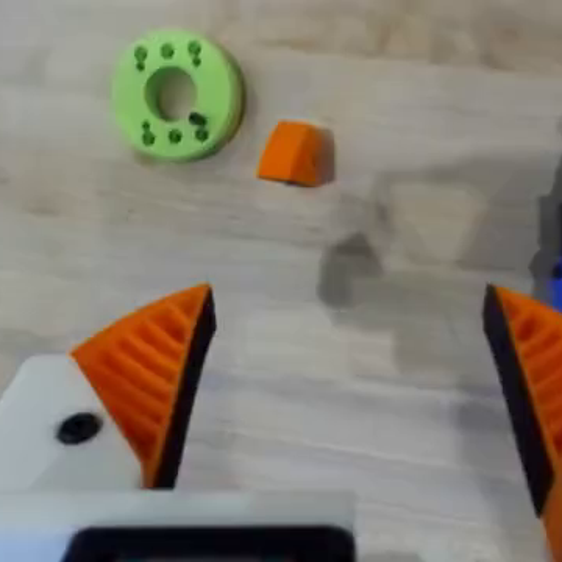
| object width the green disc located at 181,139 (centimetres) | 9.0 |
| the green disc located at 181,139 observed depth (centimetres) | 38.9 |
